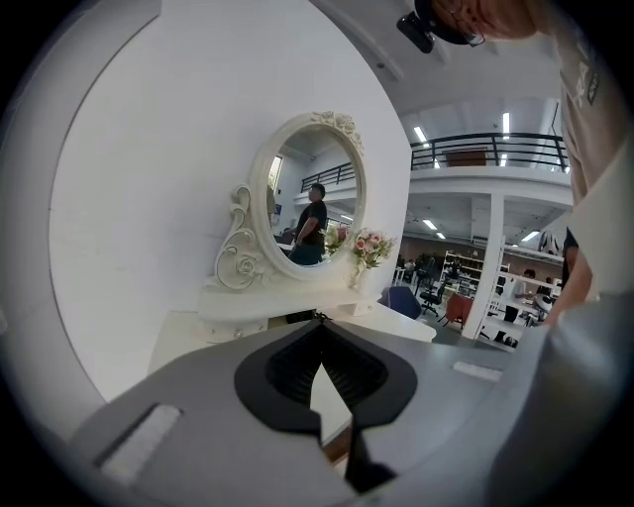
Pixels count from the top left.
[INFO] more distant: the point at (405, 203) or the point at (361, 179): The point at (405, 203)
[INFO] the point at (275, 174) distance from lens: 432 millimeters
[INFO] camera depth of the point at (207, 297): 351 millimeters
